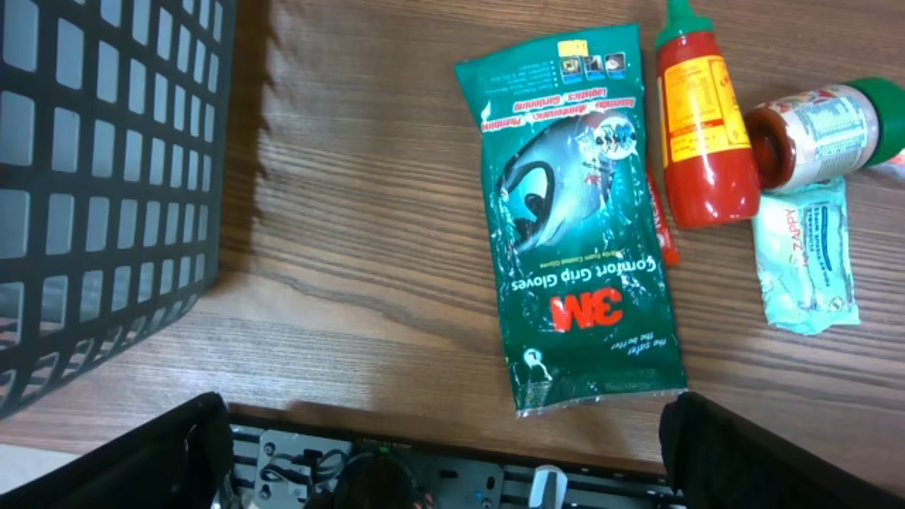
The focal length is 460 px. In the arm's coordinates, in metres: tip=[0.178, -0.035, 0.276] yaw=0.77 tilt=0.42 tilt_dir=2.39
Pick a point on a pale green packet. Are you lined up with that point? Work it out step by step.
Pale green packet: at (799, 221)
Going straight down, the gripper lands at: (458, 281)
Offset right in the picture ≈ 0.258 m
Offset up in the picture ≈ 0.053 m
Picture right, in the arm's axes = (cos(yaw), sin(yaw)) = (cos(0.77), sin(0.77)) = (0.718, 0.696)
Picture up, in the arm's axes = (-sin(yaw), cos(yaw)) = (-0.696, 0.718)
Move = offset right · picture right + offset up · picture up = 0.258 · (0.718, 0.696) + 0.053 · (-0.696, 0.718) = (0.148, 0.218) m
Target = tip + move = (0.178, -0.035) + (0.148, 0.218) = (0.326, 0.183) m
Distance to move = √(0.148² + 0.218²) = 0.263 m
Lined up (within 0.02 m)? 0.263 ≥ 0.02, so no
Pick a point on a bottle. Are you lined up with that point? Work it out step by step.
Bottle: at (709, 156)
Going straight down, the gripper lands at: (458, 281)
Offset right in the picture ≈ 0.175 m
Offset up in the picture ≈ 0.097 m
Picture right, in the arm's axes = (cos(yaw), sin(yaw)) = (cos(0.77), sin(0.77)) = (0.718, 0.696)
Picture up, in the arm's axes = (-sin(yaw), cos(yaw)) = (-0.696, 0.718)
Move = offset right · picture right + offset up · picture up = 0.175 · (0.718, 0.696) + 0.097 · (-0.696, 0.718) = (0.058, 0.191) m
Target = tip + move = (0.178, -0.035) + (0.058, 0.191) = (0.236, 0.156) m
Distance to move = √(0.058² + 0.191²) = 0.200 m
Lined up (within 0.02 m)? 0.200 ≥ 0.02, so no
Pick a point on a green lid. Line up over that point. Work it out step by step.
Green lid: at (871, 85)
Going straight down, the gripper lands at: (458, 281)
Offset right in the picture ≈ 0.283 m
Offset up in the picture ≈ 0.146 m
Picture right, in the arm's axes = (cos(yaw), sin(yaw)) = (cos(0.77), sin(0.77)) = (0.718, 0.696)
Picture up, in the arm's axes = (-sin(yaw), cos(yaw)) = (-0.696, 0.718)
Move = offset right · picture right + offset up · picture up = 0.283 · (0.718, 0.696) + 0.146 · (-0.696, 0.718) = (0.102, 0.302) m
Target = tip + move = (0.178, -0.035) + (0.102, 0.302) = (0.280, 0.267) m
Distance to move = √(0.102² + 0.302²) = 0.319 m
Lined up before moving (within 0.02 m)? 0.319 ≥ 0.02, so no
